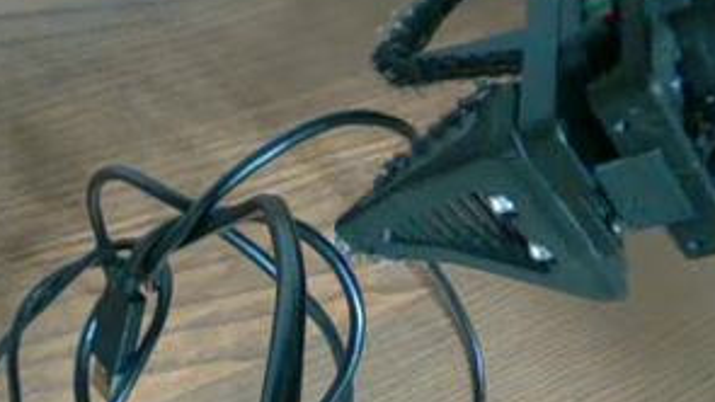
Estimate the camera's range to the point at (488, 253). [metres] 0.223 metres, roughly.
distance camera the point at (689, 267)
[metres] Somewhere near 0.497 metres.
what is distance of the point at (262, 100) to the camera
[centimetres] The depth is 43.5 centimetres.
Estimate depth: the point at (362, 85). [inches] Depth: 18.1 inches.
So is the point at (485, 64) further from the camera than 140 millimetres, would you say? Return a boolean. true
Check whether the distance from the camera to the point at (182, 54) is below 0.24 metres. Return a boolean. false
